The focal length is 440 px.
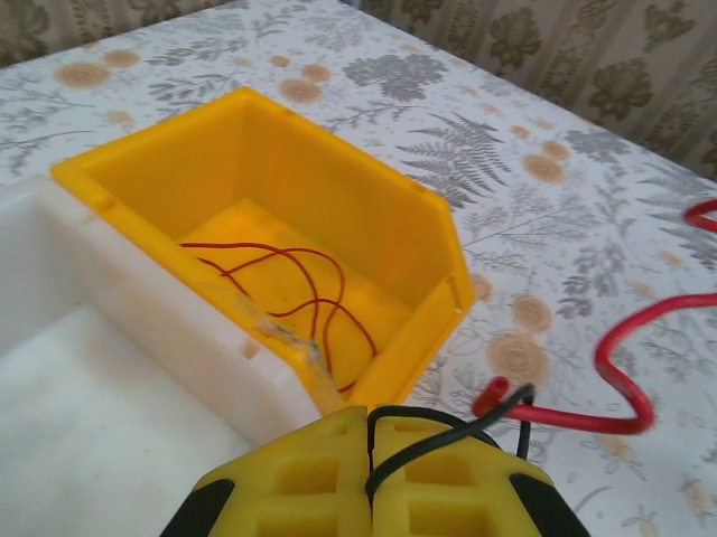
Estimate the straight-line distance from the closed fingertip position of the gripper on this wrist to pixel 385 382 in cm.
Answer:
10.3

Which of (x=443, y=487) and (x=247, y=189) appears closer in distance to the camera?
(x=443, y=487)

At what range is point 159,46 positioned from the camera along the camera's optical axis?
41.0 centimetres

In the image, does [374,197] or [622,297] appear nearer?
[374,197]

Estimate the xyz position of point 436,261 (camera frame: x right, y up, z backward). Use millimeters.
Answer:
(40, 4, -239)

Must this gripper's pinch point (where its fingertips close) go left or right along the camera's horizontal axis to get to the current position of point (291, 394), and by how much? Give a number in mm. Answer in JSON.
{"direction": "left", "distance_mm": 26}

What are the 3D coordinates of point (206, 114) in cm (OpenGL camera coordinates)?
(-8.4, 8.4, -23.4)

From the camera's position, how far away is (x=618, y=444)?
0.243 meters

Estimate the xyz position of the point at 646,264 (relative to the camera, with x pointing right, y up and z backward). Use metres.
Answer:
(0.228, 0.004, -0.346)

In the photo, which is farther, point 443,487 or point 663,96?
point 663,96

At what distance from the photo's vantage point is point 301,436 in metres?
0.077

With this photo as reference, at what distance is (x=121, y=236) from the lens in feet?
0.563

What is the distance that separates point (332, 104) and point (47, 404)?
31.9 centimetres

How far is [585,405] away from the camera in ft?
0.838

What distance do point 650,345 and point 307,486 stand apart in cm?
30.2

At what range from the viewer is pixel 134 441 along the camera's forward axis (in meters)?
0.195

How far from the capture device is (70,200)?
0.583ft

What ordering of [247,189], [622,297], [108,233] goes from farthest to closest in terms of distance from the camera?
[622,297] > [247,189] > [108,233]

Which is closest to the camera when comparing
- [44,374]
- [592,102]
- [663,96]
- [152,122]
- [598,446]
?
[44,374]

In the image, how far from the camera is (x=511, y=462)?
0.067 metres

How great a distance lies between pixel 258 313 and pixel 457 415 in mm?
134

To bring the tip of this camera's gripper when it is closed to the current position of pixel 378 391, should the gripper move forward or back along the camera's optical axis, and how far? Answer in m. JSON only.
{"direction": "forward", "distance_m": 0.097}

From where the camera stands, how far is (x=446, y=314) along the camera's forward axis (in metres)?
0.233

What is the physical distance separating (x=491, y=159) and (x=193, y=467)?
33.9 cm

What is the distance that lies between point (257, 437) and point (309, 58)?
1.284 ft

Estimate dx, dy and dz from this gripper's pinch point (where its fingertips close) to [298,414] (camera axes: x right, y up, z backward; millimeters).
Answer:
(-24, -17, -61)

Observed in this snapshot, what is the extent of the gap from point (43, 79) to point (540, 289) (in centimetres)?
41.8
